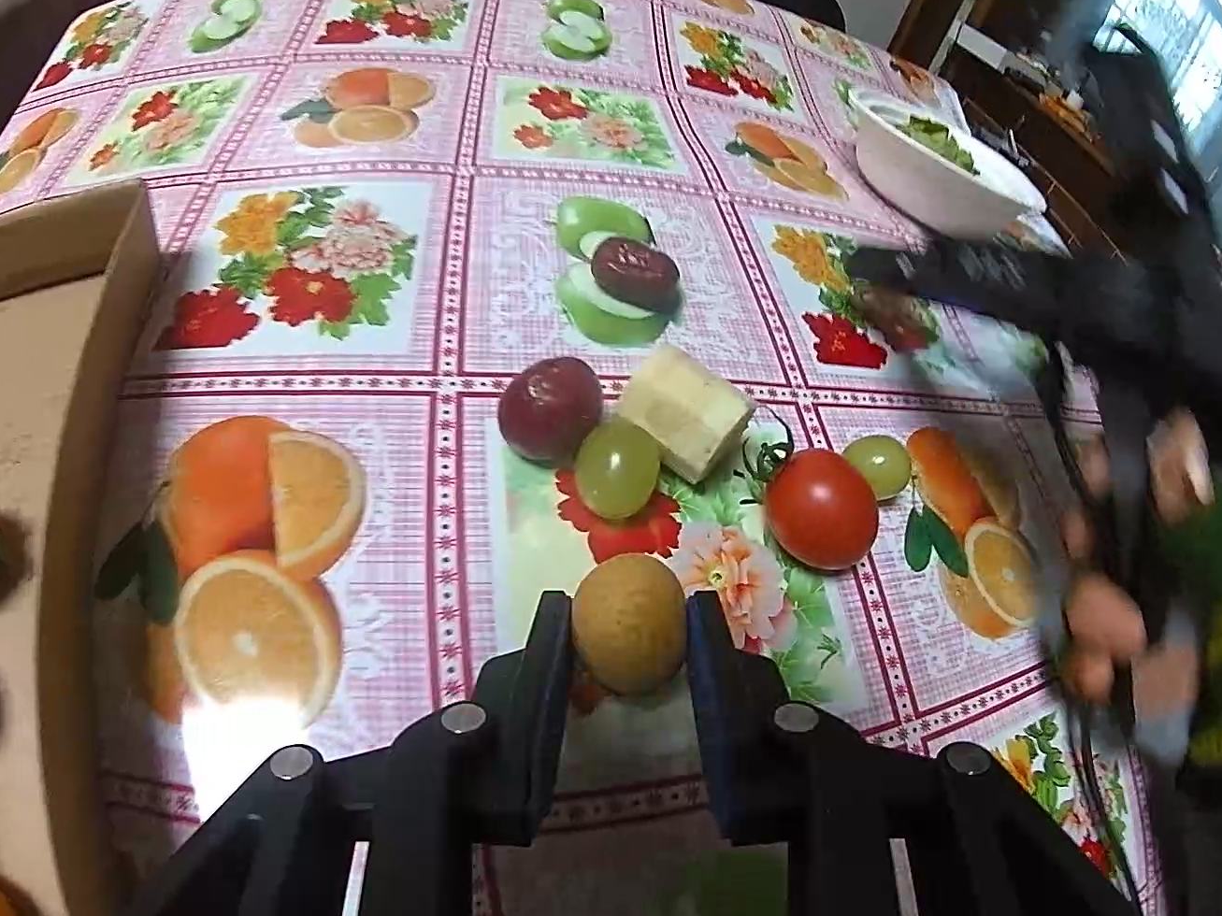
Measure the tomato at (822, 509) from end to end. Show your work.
Physical size ≈ 3.0 cm
Opposite edges: (786, 551), (857, 470)
Apparent size = √((857 - 786)² + (551 - 470)²) = 108 px
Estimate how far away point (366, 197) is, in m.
0.203
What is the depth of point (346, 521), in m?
0.137
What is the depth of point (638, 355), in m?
0.193
